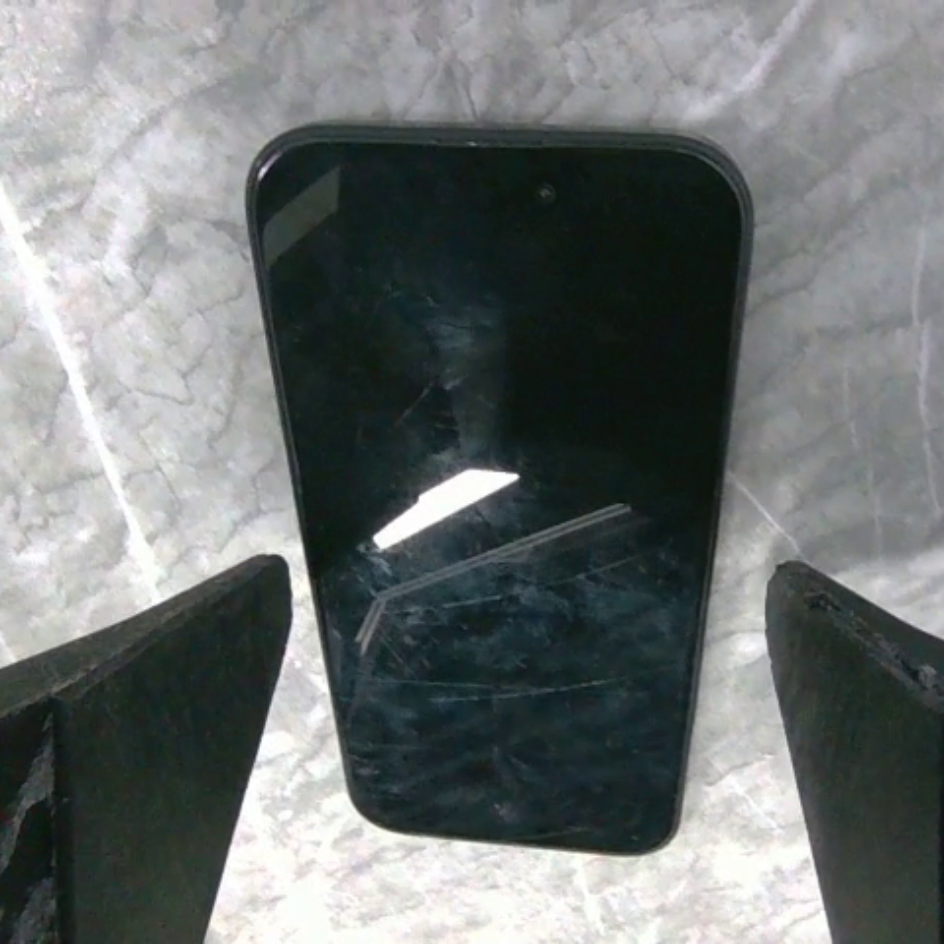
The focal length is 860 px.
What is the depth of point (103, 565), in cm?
16.7
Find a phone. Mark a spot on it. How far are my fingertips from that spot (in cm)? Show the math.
Where the fingertips would meet: pixel (527, 575), depth ~ 14.9 cm
Phone: pixel (500, 270), depth ~ 12.1 cm
Ahead = object depth - fingertip depth = 12.1 - 14.9 = -2.8 cm
Right of the fingertips ~ -0.3 cm
Down from the fingertips ~ -4.7 cm
Total distance = sqrt(ahead**2 + right**2 + down**2) = sqrt((-2.8)**2 + (-0.3)**2 + (-4.7)**2) = 5.5 cm
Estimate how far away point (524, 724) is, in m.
0.167
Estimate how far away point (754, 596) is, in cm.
15.7
